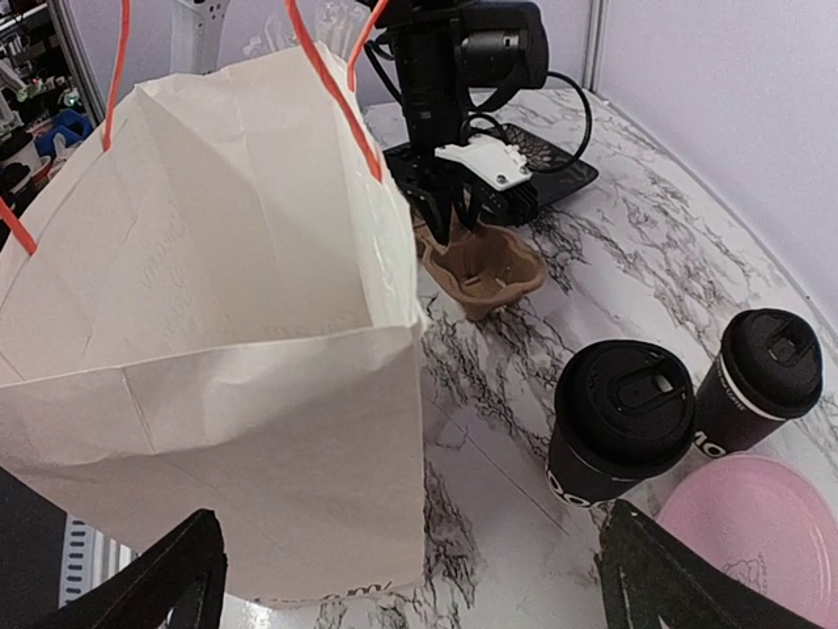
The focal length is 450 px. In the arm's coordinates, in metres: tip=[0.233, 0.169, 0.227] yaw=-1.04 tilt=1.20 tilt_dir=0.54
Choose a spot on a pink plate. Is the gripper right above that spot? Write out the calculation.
Pink plate: at (746, 511)
Spot straight below the gripper: (421, 613)
Offset right in the picture ≈ 0.261 m
Offset up in the picture ≈ 0.034 m
Picture right, in the arm's axes = (cos(yaw), sin(yaw)) = (cos(-1.04), sin(-1.04)) = (0.506, -0.862)
Picture up, in the arm's axes = (-sin(yaw), cos(yaw)) = (0.862, 0.506)
Move = offset right × picture right + offset up × picture up = 0.261 × (0.506, -0.862) + 0.034 × (0.862, 0.506) = (0.161, -0.208) m
New position = tip + move = (0.233, 0.169) + (0.161, -0.208) = (0.394, -0.039) m
Distance to move = √(0.161² + (-0.208)²) = 0.263 m
Lined up (within 0.02 m)? 0.263 ≥ 0.02, so no
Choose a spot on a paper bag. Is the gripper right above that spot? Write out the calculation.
Paper bag: at (249, 219)
Spot straight below the gripper: (421, 613)
Offset right in the picture ≈ -0.101 m
Offset up in the picture ≈ 0.202 m
Picture right, in the arm's axes = (cos(yaw), sin(yaw)) = (cos(-1.04), sin(-1.04)) = (0.506, -0.862)
Picture up, in the arm's axes = (-sin(yaw), cos(yaw)) = (0.862, 0.506)
Move = offset right × picture right + offset up × picture up = -0.101 × (0.506, -0.862) + 0.202 × (0.862, 0.506) = (0.123, 0.189) m
New position = tip + move = (0.233, 0.169) + (0.123, 0.189) = (0.356, 0.358) m
Distance to move = √(0.123² + 0.189²) = 0.225 m
Lined up (within 0.02 m)? 0.225 ≥ 0.02, so no
